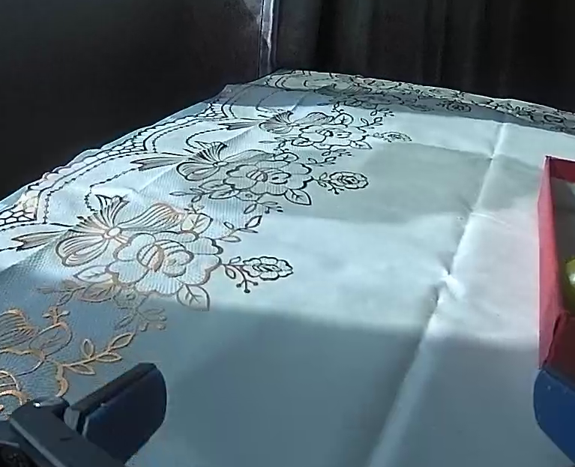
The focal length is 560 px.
distance from the spot at [185, 410] to the spot at [103, 374] (cm) = 3.8
more remote of the spot at [9, 61] and the spot at [284, 372] = spot at [9, 61]
closer one (the spot at [286, 354], the spot at [169, 40]) = spot at [286, 354]
the spot at [103, 374] range from camera (cm) = 20.3
farther from camera (the spot at [185, 410] vs the spot at [67, 315]) = spot at [67, 315]
straight-line distance the spot at [169, 40] to the spot at [9, 61] (cm) = 23.4
